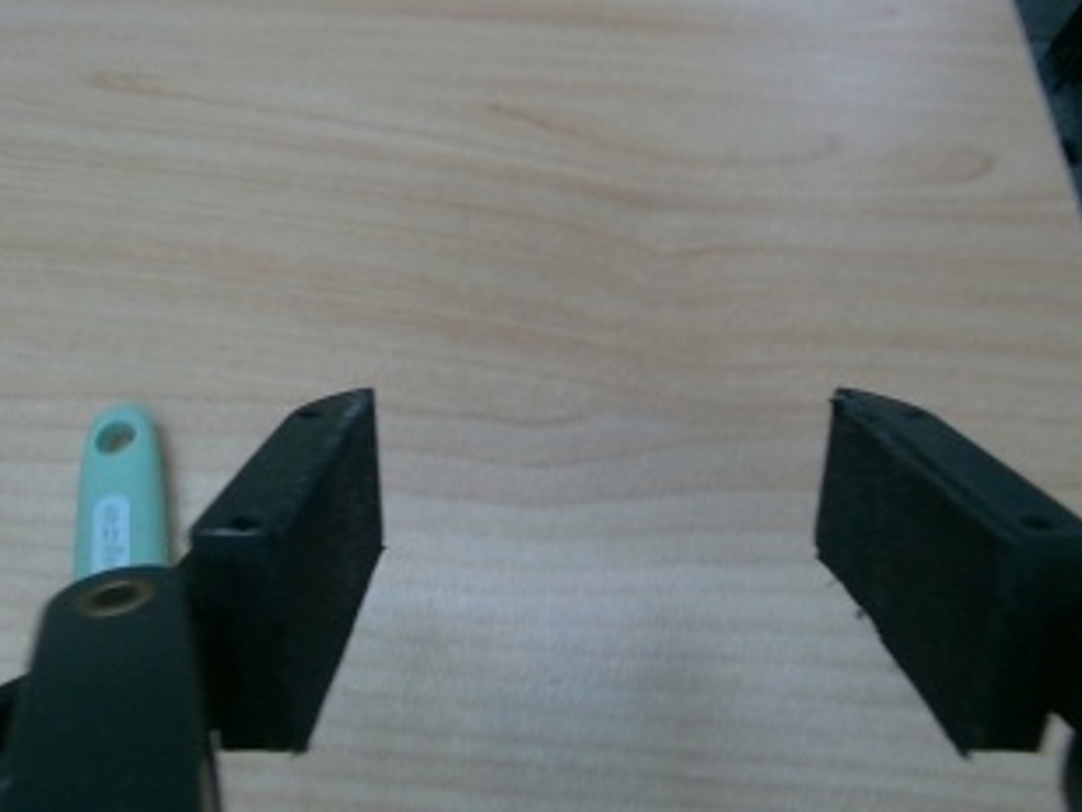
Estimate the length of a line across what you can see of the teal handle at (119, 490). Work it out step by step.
Actual size: about 1.7 cm
Endpoints: (78, 490), (166, 490)
Apparent size = 166 - 78 = 88 px
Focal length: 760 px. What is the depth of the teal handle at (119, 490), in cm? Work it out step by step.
Distance = focal length * actual size / apparent size = 760 * 1.7 / 88 = 14.7 cm
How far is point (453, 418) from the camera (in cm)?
16.9
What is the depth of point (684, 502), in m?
0.16
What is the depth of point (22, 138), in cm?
20.7
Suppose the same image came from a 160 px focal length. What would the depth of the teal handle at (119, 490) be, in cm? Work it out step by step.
Distance = focal length * actual size / apparent size = 160 * 1.7 / 88 = 3.1 cm
